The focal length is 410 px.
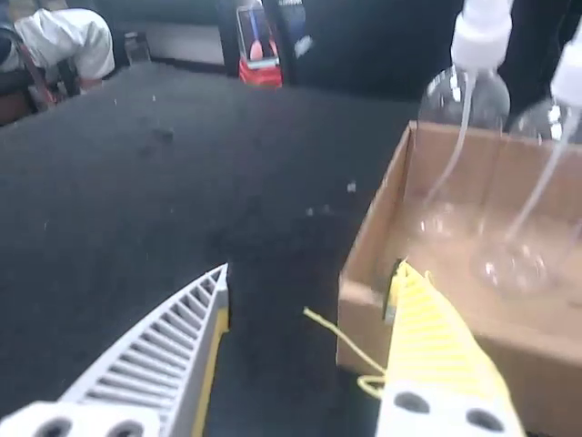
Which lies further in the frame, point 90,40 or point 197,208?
point 90,40

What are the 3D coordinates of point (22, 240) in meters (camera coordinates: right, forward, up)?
(-0.186, 0.300, -0.020)

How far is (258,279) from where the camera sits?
25.1cm

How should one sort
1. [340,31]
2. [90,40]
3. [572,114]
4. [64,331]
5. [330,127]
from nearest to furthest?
1. [572,114]
2. [64,331]
3. [330,127]
4. [340,31]
5. [90,40]

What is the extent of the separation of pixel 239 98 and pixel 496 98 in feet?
1.111

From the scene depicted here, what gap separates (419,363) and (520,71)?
0.485 metres

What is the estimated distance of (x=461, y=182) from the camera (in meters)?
0.239

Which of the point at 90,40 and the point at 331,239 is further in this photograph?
the point at 90,40

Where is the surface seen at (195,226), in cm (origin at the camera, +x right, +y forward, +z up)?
(-6.2, 30.0, -1.0)

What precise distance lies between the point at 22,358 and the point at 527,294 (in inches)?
10.70

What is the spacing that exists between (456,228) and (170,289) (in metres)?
0.180

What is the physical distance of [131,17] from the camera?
1.581 metres

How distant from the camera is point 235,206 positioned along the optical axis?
12.44 inches

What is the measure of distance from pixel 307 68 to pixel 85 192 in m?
0.452

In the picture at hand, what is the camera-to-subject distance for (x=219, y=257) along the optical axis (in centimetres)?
27.1

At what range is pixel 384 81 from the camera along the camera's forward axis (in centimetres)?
56.4

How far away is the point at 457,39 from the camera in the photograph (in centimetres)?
18.8

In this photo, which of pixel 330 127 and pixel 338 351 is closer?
pixel 338 351

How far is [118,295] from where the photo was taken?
24.9cm

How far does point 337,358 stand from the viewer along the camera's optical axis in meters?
0.197

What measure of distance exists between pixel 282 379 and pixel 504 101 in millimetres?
172

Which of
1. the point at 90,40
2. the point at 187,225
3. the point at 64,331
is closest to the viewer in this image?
the point at 64,331

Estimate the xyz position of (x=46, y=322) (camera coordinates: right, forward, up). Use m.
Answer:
(-0.133, 0.237, -0.063)
